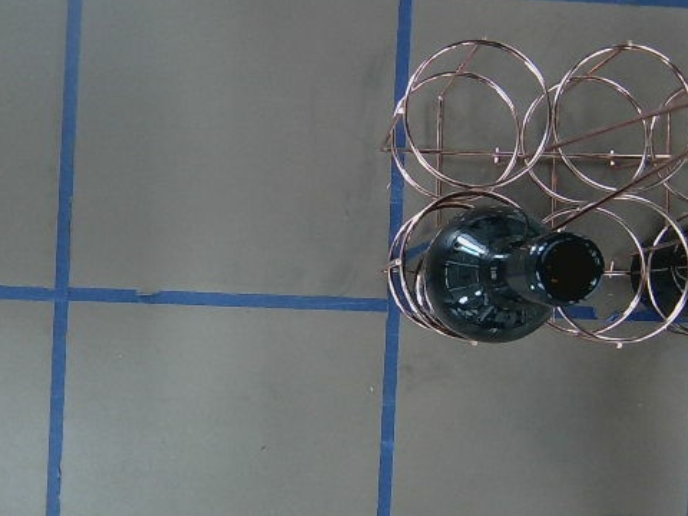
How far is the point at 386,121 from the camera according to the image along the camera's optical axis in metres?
0.499

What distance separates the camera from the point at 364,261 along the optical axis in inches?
19.50

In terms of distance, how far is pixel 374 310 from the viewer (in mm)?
494

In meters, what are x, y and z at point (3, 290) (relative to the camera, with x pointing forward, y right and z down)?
(0.486, -0.250, 0.024)

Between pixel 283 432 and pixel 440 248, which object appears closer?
pixel 440 248

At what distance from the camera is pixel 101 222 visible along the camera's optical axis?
490mm

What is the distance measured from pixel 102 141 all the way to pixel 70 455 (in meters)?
0.233

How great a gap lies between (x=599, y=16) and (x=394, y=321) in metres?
0.278

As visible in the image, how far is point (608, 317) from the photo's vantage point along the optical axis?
19.64 inches

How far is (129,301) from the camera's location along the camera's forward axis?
48.9cm

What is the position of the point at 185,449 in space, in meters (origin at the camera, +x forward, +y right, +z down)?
(0.486, -0.118, 0.142)

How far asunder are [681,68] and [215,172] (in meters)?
0.362

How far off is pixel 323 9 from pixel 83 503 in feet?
1.336

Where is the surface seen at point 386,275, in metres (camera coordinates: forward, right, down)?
(0.496, 0.032, 0.014)

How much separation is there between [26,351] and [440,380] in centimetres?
30.7

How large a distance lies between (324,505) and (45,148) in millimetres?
335

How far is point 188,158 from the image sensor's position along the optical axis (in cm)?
49.4

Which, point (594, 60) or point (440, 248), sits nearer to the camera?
point (440, 248)

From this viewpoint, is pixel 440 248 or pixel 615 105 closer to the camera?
pixel 440 248

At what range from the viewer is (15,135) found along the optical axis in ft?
1.607

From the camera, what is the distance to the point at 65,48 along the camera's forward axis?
1.618 ft
